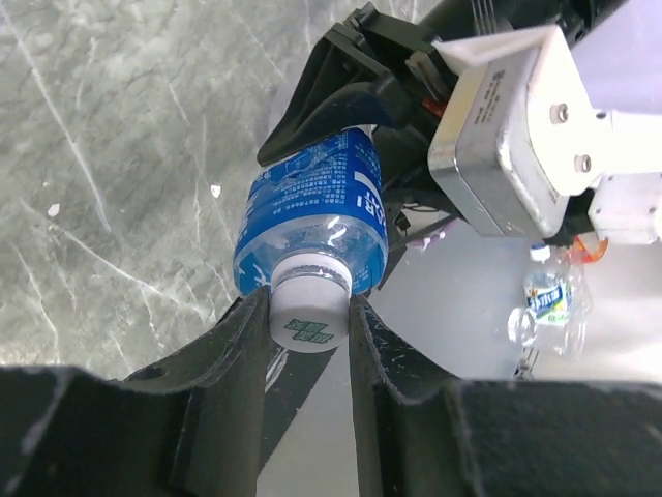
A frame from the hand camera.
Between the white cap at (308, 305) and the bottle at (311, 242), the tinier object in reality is the white cap.
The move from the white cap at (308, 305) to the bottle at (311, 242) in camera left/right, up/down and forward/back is 0.000 meters right, 0.021 meters up and 0.021 meters forward.
